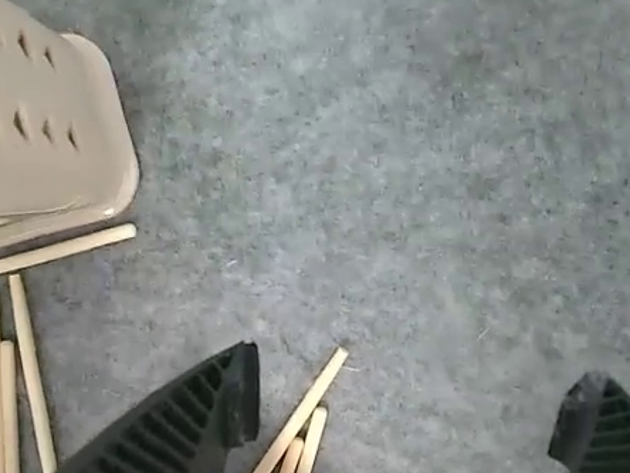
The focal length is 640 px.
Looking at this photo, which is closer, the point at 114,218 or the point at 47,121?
the point at 47,121

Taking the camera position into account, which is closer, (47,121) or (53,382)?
(47,121)

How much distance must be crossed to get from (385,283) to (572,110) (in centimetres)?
9.3

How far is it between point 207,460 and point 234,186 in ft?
0.52

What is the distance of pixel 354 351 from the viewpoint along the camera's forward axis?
248mm

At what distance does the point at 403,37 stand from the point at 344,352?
0.12 metres

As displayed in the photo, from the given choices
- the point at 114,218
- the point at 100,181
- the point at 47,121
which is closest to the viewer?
the point at 47,121

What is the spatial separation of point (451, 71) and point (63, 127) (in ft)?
0.45

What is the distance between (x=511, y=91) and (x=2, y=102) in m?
0.17

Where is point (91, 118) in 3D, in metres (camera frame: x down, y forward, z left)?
(-0.041, 0.228, 0.079)

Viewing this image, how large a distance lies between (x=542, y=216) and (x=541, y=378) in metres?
0.06

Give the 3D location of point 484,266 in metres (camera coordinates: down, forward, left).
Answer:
(0.011, 0.242, -0.064)

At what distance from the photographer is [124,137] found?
9.73 inches

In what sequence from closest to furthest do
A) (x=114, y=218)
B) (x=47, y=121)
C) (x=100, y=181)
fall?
1. (x=47, y=121)
2. (x=100, y=181)
3. (x=114, y=218)

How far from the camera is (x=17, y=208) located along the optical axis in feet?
0.60

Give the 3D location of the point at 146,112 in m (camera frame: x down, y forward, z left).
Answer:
(-0.048, 0.251, 0.066)

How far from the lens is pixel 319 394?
24.6cm

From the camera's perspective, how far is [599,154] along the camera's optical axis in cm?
23.6

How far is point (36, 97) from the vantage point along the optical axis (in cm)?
18.8

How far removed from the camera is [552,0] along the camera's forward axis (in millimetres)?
234

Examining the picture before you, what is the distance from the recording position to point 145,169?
253 millimetres

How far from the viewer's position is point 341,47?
0.24 metres
